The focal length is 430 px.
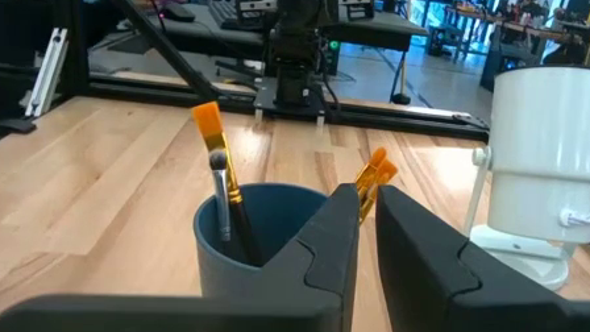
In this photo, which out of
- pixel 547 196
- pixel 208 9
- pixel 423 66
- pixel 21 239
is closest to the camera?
pixel 547 196

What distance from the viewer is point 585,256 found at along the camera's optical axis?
0.45 meters

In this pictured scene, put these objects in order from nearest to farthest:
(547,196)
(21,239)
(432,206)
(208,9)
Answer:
1. (547,196)
2. (21,239)
3. (432,206)
4. (208,9)

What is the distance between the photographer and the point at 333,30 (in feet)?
3.54

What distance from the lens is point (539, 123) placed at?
1.130 feet

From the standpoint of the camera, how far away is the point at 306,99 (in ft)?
2.48

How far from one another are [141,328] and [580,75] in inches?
15.57

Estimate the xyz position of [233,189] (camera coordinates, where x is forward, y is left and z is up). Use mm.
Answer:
(241, 33, -13)

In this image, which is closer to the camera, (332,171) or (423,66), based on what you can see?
(332,171)

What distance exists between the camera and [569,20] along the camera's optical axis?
408.1 centimetres

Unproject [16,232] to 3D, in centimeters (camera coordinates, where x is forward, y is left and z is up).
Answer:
(39.6, 24.5, -5.9)

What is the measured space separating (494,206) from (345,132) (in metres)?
0.37

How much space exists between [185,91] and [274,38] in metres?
0.19

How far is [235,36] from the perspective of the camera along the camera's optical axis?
111.3cm

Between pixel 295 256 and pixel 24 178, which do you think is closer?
pixel 295 256

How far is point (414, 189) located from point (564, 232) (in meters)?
0.23

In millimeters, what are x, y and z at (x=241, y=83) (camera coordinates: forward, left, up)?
(906, 110, 173)

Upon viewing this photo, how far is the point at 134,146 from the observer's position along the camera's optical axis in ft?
1.91

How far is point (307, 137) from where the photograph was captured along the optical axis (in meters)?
0.68

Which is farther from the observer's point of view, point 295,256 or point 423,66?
point 423,66

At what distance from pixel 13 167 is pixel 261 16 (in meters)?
0.34

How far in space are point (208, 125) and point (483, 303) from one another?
200 millimetres

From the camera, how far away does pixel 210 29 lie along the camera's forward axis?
1.12m
